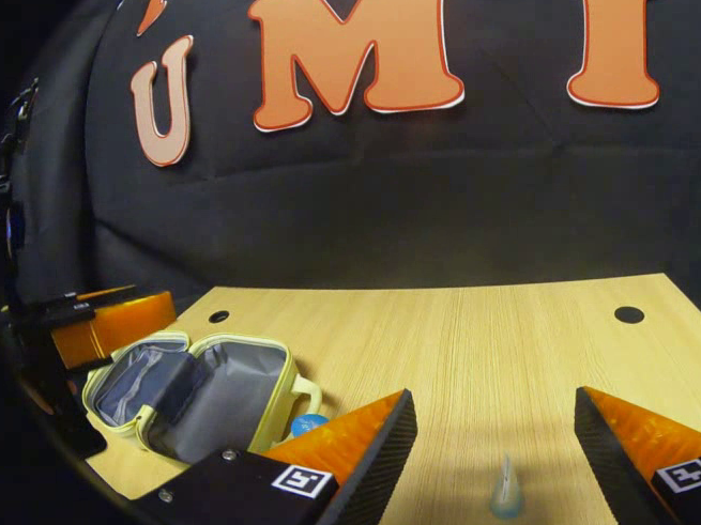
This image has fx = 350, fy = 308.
### Depth of the spot at pixel [322, 101] from the viewer? Report lengths in cm. Leave out the unit.
51.5

### If I drew a straight line from the spot at pixel [675, 27] to the spot at pixel [322, 101], how long would it be? Report lengths in cm. Leave out the unit.
61.0

### Please tell me the depth of the spot at pixel [501, 329] as seen from the camera. Report lengths in cm. Leave out the unit.
50.4

### From this vantage point, how far off is the spot at pixel [664, 156]? Report lengths in cm. Leave out the unit.
36.3

### Find the real distance, not the image one, between the spot at pixel [444, 399] and the spot at pixel [543, 62]. Report lengths in cm. Leave out the unit.
56.3

### If I'm looking through this camera, how far away is the spot at pixel [444, 399]? Report lengths in cm. Leave out the unit.
41.0

